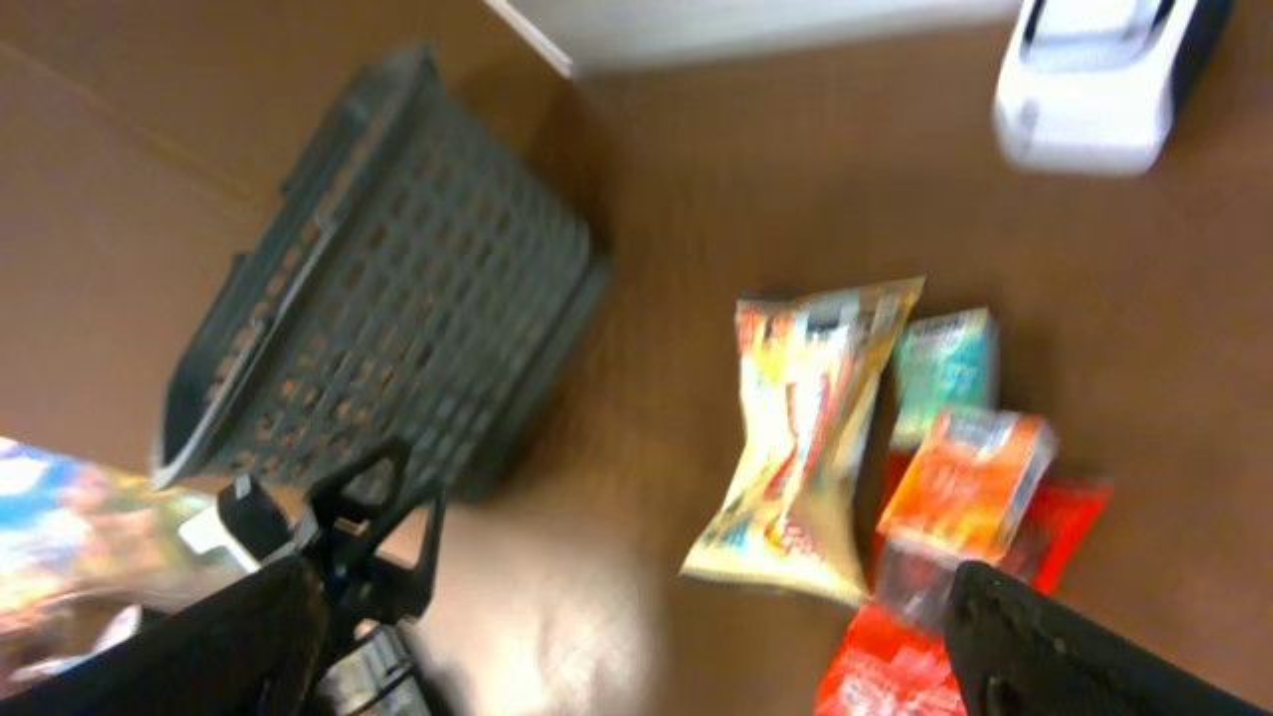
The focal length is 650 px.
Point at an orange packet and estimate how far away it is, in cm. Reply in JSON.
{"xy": [979, 466], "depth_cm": 31.3}
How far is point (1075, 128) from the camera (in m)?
0.388
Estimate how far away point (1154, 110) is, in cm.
35.1
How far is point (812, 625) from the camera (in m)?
0.395
